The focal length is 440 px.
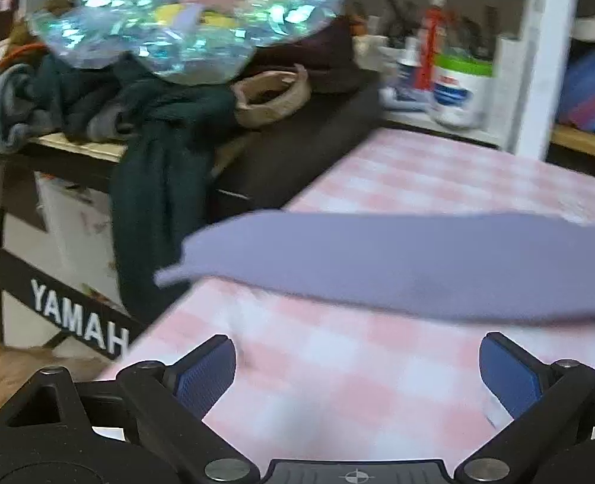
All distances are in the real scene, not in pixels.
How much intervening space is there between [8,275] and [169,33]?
0.875 meters

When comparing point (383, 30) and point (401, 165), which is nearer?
point (401, 165)

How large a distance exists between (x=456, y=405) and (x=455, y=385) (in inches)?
0.54

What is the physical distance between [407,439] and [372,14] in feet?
2.366

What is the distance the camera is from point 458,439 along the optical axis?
0.173 metres

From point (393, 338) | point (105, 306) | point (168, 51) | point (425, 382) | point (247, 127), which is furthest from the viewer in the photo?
point (105, 306)

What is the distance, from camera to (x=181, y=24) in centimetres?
42.8

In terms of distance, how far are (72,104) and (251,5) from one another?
0.231m

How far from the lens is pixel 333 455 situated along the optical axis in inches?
6.65

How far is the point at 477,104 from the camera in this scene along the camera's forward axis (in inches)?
22.71

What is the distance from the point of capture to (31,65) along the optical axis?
468mm

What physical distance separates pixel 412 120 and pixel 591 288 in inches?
17.33

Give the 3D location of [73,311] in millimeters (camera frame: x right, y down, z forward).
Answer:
(-476, 145, 841)

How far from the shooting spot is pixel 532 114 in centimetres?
49.1

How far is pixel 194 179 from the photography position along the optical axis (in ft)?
1.179

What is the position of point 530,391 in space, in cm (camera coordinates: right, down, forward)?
(5.7, 3.8, 9.6)

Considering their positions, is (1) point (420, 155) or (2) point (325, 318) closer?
(2) point (325, 318)

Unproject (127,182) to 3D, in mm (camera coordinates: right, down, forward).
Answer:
(-154, -52, 376)

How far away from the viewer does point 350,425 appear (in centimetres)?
18.2

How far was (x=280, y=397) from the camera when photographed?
196 mm

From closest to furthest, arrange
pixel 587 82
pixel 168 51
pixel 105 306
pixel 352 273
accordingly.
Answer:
pixel 352 273, pixel 168 51, pixel 587 82, pixel 105 306

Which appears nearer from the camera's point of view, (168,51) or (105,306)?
(168,51)

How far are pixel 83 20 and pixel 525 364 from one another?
481mm
